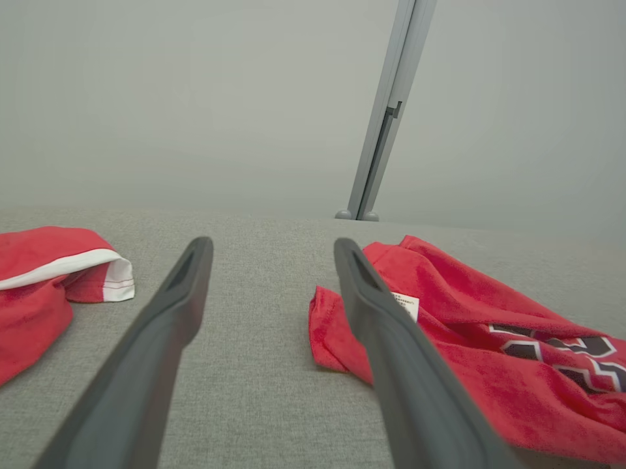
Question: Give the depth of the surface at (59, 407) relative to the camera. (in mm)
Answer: 184 millimetres

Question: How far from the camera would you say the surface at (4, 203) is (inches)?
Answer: 25.8 inches

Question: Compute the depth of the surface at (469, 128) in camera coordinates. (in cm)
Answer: 72.0 centimetres

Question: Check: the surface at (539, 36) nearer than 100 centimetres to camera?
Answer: Yes

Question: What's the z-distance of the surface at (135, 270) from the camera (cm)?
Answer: 29.9 centimetres

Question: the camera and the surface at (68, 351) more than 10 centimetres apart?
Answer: Yes

